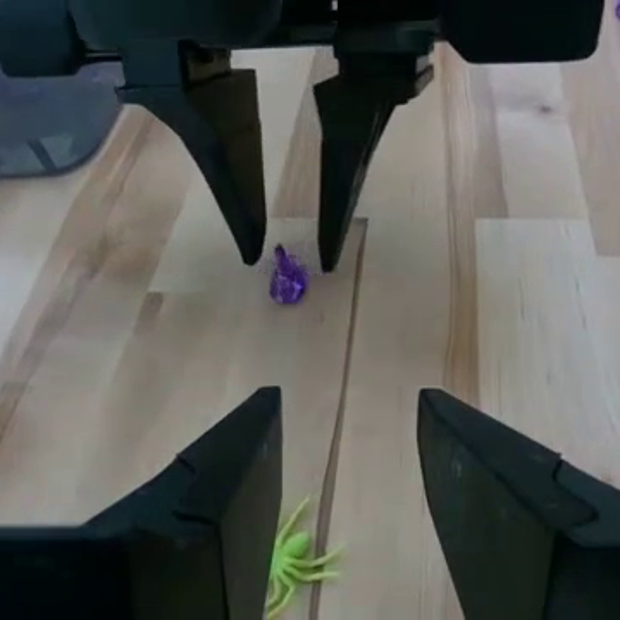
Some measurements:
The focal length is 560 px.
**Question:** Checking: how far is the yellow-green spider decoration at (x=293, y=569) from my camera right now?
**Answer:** 6.1 in.

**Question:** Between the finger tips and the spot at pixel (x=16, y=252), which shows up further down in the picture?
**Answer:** The finger tips.

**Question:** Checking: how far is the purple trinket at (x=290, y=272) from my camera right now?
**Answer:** 8.6 in.

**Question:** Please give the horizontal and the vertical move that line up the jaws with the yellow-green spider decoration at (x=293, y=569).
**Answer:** Left by 0.5 in / down by 2.5 in.

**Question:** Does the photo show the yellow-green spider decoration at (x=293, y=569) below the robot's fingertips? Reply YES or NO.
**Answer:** YES.

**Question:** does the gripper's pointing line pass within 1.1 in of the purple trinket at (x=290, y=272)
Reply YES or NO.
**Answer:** YES.

